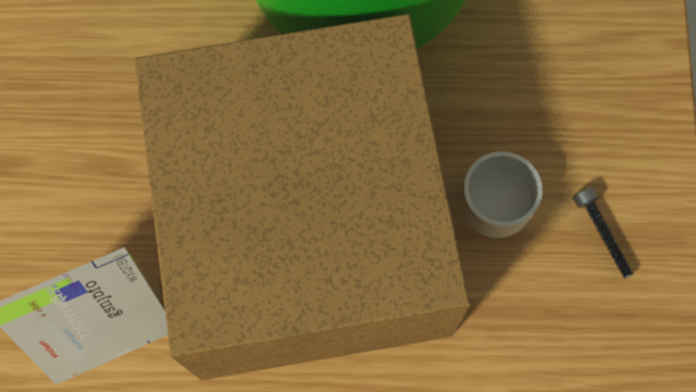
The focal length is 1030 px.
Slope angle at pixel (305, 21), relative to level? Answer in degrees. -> 84
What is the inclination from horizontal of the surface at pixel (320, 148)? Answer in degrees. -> 0
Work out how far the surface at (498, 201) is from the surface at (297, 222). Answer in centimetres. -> 12.3
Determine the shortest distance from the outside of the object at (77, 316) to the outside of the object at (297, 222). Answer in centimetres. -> 0.8
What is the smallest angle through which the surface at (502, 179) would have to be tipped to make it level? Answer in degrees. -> 0
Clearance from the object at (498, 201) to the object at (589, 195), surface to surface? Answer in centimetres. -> 1.8
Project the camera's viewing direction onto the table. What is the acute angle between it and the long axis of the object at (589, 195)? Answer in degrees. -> 23
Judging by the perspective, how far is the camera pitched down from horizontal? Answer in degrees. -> 74
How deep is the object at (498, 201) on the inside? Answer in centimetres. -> 1.8
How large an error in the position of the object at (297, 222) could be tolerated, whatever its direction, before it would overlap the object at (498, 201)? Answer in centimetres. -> 1.6
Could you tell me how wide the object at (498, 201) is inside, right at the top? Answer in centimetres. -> 3.2
